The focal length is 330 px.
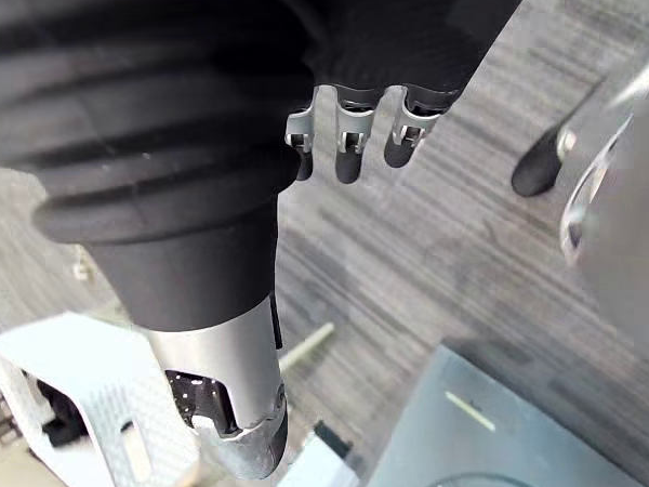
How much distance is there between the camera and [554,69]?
1.611 ft

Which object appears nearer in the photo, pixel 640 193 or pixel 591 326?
pixel 640 193

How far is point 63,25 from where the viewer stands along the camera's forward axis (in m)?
0.040

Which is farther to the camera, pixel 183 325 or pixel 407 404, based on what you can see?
pixel 407 404

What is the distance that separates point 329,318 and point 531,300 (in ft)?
1.458

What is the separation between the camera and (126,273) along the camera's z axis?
0.059m

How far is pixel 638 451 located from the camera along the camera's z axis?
556 mm

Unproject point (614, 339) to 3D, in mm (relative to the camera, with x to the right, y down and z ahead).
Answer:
(470, 155, 540)

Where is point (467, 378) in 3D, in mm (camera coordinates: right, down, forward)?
(277, 261, 642)

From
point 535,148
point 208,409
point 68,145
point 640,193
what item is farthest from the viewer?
point 535,148

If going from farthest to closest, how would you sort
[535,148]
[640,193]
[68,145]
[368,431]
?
1. [368,431]
2. [535,148]
3. [640,193]
4. [68,145]

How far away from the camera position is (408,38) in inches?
3.26

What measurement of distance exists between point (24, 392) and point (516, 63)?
1.036 metres

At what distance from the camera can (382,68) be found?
0.090 meters

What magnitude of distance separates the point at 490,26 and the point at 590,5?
55.6 centimetres

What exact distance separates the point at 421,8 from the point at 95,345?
23.27 inches

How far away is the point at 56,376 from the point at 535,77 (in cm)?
79.2

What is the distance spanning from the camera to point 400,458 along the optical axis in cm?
46.0

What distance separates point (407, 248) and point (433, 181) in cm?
14.3

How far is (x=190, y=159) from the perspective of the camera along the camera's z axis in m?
0.052

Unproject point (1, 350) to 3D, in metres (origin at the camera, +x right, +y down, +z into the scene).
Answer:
(-0.518, 0.171, 0.499)

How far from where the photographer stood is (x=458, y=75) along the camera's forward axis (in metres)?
0.100
